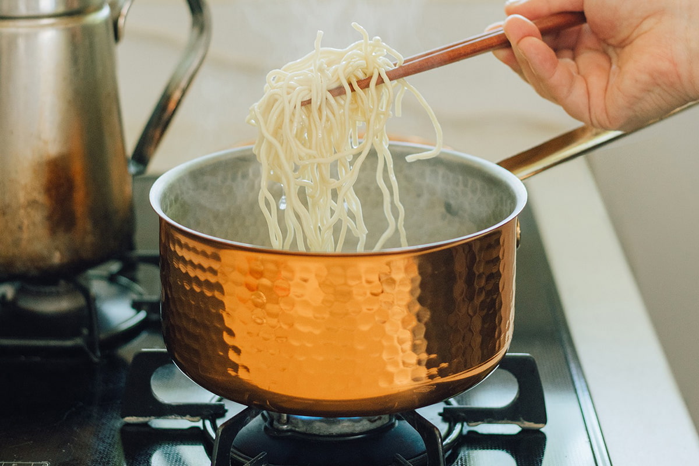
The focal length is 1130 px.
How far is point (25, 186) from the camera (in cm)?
59.9
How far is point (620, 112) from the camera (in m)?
0.644
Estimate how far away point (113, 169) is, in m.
0.639
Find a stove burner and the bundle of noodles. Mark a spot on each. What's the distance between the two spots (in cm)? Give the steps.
Stove burner: pixel (324, 426), depth ~ 54.6 cm
Bundle of noodles: pixel (329, 145), depth ~ 59.6 cm
Difference in the image plane ~ 14.0 cm
Depth difference = 59.6 - 54.6 = 5.0 cm
Straight-line distance = sqrt(difference in the image plane**2 + depth difference**2) = sqrt(14.0**2 + 5.0**2) = 14.9 cm
